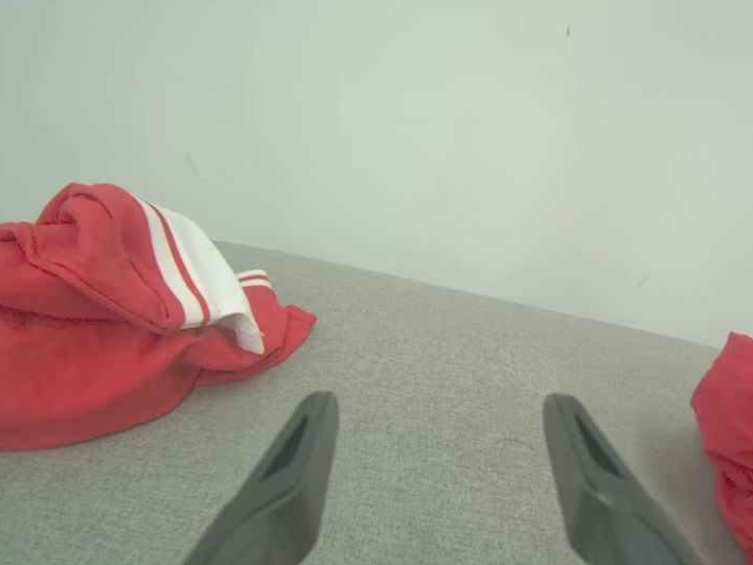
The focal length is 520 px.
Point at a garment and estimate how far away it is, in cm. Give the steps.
Pixel: (64, 320)
Endpoints: (28, 223), (116, 430)
Size in pixels = √((116 − 28)² + (430 − 223)²) = 225 px
True size ≈ 9.8 cm
Distance = focal length × true size ÷ size in pixels = 520 × 9.8 ÷ 225 = 22.6 cm
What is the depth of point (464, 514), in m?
0.24
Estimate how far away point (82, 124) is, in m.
0.61
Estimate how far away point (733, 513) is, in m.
0.25
